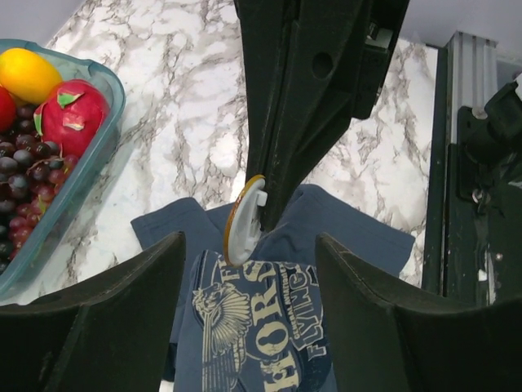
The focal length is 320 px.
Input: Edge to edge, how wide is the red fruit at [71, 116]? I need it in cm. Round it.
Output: 7 cm
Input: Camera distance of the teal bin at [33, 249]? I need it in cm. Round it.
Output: 34 cm
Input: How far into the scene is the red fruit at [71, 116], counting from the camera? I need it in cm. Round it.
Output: 41 cm
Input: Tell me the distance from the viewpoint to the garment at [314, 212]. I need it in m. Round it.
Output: 0.47 m
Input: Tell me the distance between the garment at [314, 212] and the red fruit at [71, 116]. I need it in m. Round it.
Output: 0.35 m
